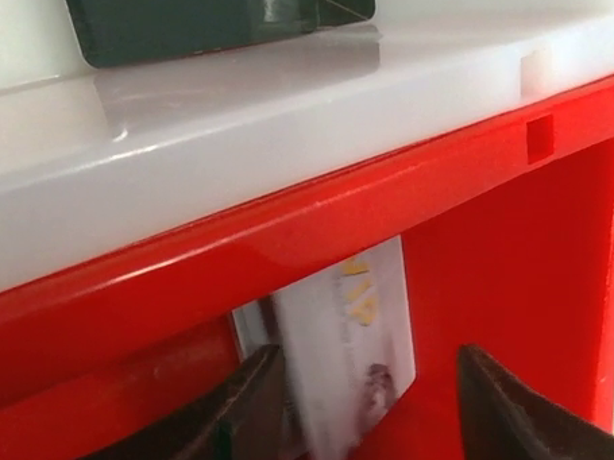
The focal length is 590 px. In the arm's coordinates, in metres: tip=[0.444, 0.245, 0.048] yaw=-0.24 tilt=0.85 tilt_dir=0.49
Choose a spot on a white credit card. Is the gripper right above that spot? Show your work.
White credit card: pixel (342, 308)
Spot straight below the gripper: (327, 331)
Offset right in the image: about 0.006 m
Offset up in the image: about 0.006 m
Image right, in the arm's axes = (cos(yaw), sin(yaw)) = (cos(-0.24), sin(-0.24)) = (0.971, -0.238)
Image up, in the arm's axes = (-sin(yaw), cos(yaw)) = (0.238, 0.971)
Move = offset right * image right + offset up * image up = 0.006 * (0.971, -0.238) + 0.006 * (0.238, 0.971) = (0.007, 0.004) m
New position = tip + move = (0.444, 0.245) + (0.007, 0.004) = (0.451, 0.249) m
Distance to move = sqrt(0.007^2 + 0.004^2) = 0.008 m
Lined up (within 0.02 m)? 0.008 < 0.02, so yes
